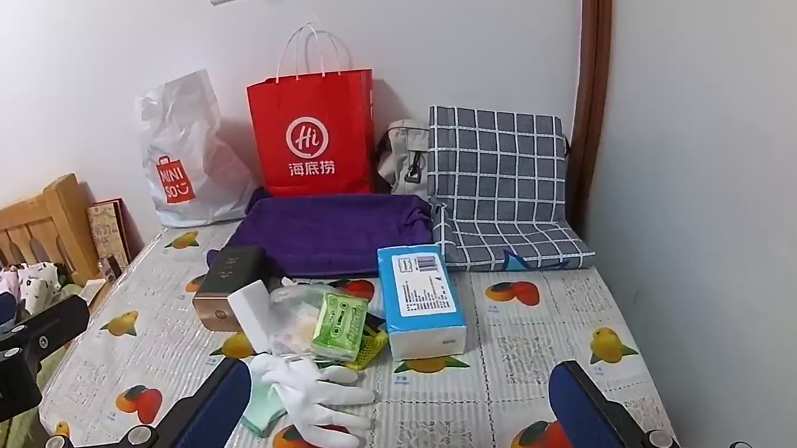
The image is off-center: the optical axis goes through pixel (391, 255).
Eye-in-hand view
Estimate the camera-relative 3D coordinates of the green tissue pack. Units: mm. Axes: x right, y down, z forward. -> (-66, 68, 383)
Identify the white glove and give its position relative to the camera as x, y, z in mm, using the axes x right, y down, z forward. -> (-102, 127, 332)
